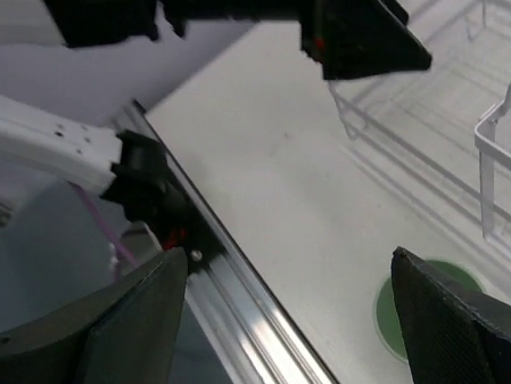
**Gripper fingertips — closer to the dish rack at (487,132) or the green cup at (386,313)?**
dish rack

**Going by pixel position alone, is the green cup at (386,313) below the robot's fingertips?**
yes

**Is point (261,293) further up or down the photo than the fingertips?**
down

